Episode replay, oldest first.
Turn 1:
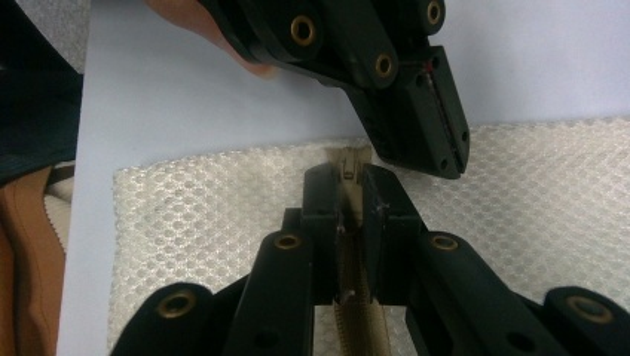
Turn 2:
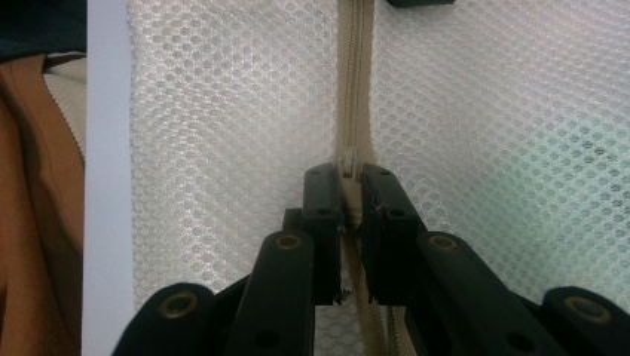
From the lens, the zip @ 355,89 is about 10.3 centimeters away.
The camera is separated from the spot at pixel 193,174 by 11.0 centimeters.
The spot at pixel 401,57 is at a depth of 11.9 centimeters.
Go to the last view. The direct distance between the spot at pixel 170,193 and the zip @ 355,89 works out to 7.1 centimeters.
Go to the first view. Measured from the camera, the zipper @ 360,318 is 8.4 centimeters away.
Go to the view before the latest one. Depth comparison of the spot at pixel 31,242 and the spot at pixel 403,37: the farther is the spot at pixel 31,242.
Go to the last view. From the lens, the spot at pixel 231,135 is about 11.3 centimeters away.
